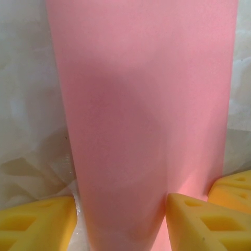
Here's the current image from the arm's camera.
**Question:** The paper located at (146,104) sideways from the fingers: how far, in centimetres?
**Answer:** 1.1cm right, approximately.

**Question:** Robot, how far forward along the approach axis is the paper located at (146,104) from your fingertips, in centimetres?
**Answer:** That'd be 1.0cm.

